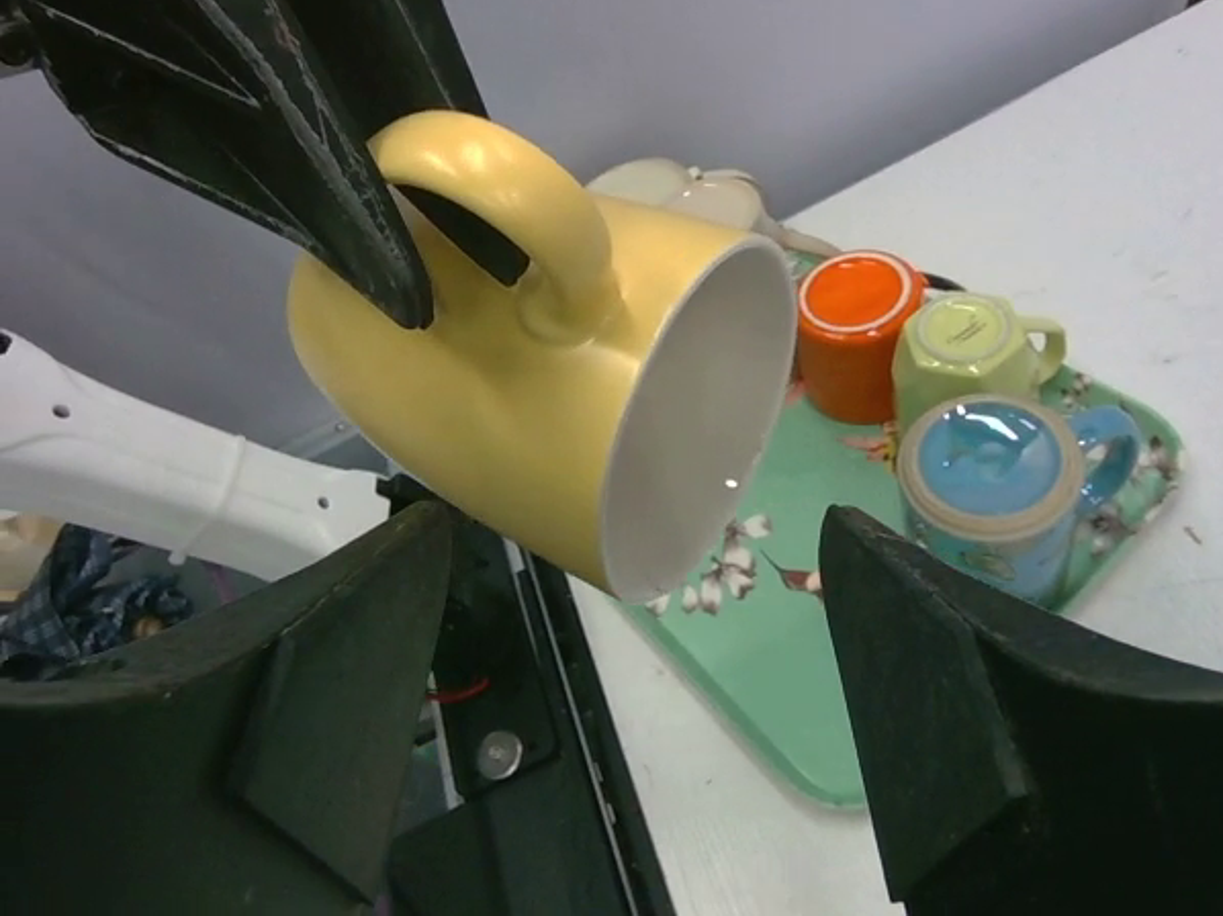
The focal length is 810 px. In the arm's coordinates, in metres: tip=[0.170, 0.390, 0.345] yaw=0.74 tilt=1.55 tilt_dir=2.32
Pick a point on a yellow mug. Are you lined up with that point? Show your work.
Yellow mug: pixel (514, 416)
Going straight down, the gripper lands at: (634, 523)
Error right in the image ~ -0.015 m
Error up in the image ~ 0.011 m
Image right, in the arm's axes = (cos(yaw), sin(yaw)) = (cos(0.74), sin(0.74)) = (0.738, 0.674)
Image up, in the arm's axes = (-sin(yaw), cos(yaw)) = (-0.674, 0.738)
Move = error right * image right + error up * image up = -0.015 * (0.738, 0.674) + 0.011 * (-0.674, 0.738) = (-0.018, -0.002) m
New position = tip + move = (0.170, 0.390) + (-0.018, -0.002) = (0.152, 0.388) m
Length of the move = sqrt((-0.018)**2 + (-0.002)**2) = 0.018 m
Lined up (within 0.02 m)? 0.018 < 0.02, so yes
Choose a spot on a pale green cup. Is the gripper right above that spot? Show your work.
Pale green cup: pixel (976, 354)
Going straight down, the gripper lands at: (634, 523)
Error right in the image ~ 0.106 m
Error up in the image ~ 0.209 m
Image right, in the arm's axes = (cos(yaw), sin(yaw)) = (cos(0.74), sin(0.74)) = (0.738, 0.674)
Image up, in the arm's axes = (-sin(yaw), cos(yaw)) = (-0.674, 0.738)
Move = error right * image right + error up * image up = 0.106 * (0.738, 0.674) + 0.209 * (-0.674, 0.738) = (-0.063, 0.226) m
New position = tip + move = (0.170, 0.390) + (-0.063, 0.226) = (0.107, 0.616) m
Length of the move = sqrt((-0.063)**2 + 0.226**2) = 0.235 m
Lined up (within 0.02 m)? 0.235 >= 0.02, so no
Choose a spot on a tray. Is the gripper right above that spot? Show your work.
Tray: pixel (808, 659)
Going straight down, the gripper lands at: (634, 523)
Error right in the image ~ -0.015 m (measured in the arm's xy plane; from this camera angle, the point appears right of the landing spot)
Error up in the image ~ 0.106 m (measured in the arm's xy plane; from this camera angle, the point appears below the landing spot)
Image right, in the arm's axes = (cos(yaw), sin(yaw)) = (cos(0.74), sin(0.74)) = (0.738, 0.674)
Image up, in the arm's axes = (-sin(yaw), cos(yaw)) = (-0.674, 0.738)
Move = error right * image right + error up * image up = -0.015 * (0.738, 0.674) + 0.106 * (-0.674, 0.738) = (-0.083, 0.068) m
New position = tip + move = (0.170, 0.390) + (-0.083, 0.068) = (0.087, 0.458) m
Length of the move = sqrt((-0.083)**2 + 0.068**2) = 0.107 m
Lined up (within 0.02 m)? 0.107 >= 0.02, so no
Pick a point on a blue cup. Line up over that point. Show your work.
Blue cup: pixel (1001, 471)
Going straight down, the gripper lands at: (634, 523)
Error right in the image ~ 0.099 m
Error up in the image ~ 0.135 m
Image right, in the arm's axes = (cos(yaw), sin(yaw)) = (cos(0.74), sin(0.74)) = (0.738, 0.674)
Image up, in the arm's axes = (-sin(yaw), cos(yaw)) = (-0.674, 0.738)
Move = error right * image right + error up * image up = 0.099 * (0.738, 0.674) + 0.135 * (-0.674, 0.738) = (-0.018, 0.166) m
New position = tip + move = (0.170, 0.390) + (-0.018, 0.166) = (0.152, 0.556) m
Length of the move = sqrt((-0.018)**2 + 0.166**2) = 0.167 m
Already lined up (within 0.02 m)? 0.167 >= 0.02, so no
